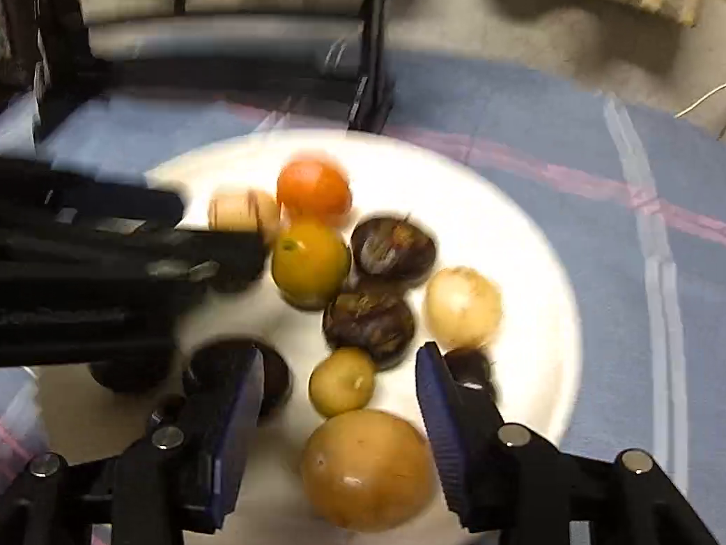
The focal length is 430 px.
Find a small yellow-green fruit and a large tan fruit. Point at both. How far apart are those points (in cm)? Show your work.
Small yellow-green fruit: at (342, 382), depth ≈ 15.7 cm
Large tan fruit: at (366, 472), depth ≈ 12.4 cm
Gap in the image plane ≈ 2.2 cm
Depth gap = 15.7 − 12.4 = 3.3 cm
Straight-line distance = √(gap in the image plane² + depth gap²) = √(2.2² + 3.3²) = 4.0 cm
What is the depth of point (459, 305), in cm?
17.4
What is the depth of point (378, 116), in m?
0.322
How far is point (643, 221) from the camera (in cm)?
24.0
